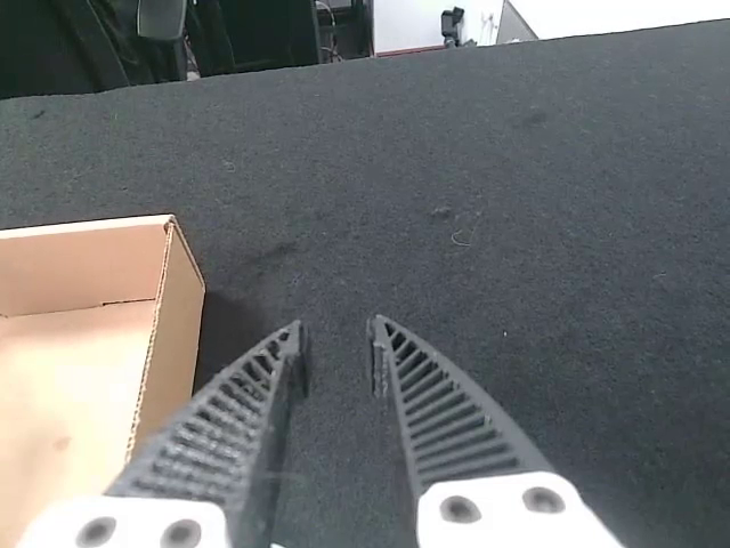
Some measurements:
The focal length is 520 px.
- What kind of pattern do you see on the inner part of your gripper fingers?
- Parallel ridges or slats
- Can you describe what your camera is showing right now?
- My two ribbed gripper fingers are over a dark, fabric-like surface, with an open cardboard box on the left and some blurry equipment in the background.
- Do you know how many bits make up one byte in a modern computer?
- Eight bits
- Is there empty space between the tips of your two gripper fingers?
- Yes, there's a gap.
- Please report the distance between the lens and the spot at (578, 208). Give it in centimeters.
- About 26.7 centimeters
- Find which of the spot at (621, 473) and the box located at (102, 344) lies farther from the camera.
- The box located at (102, 344)
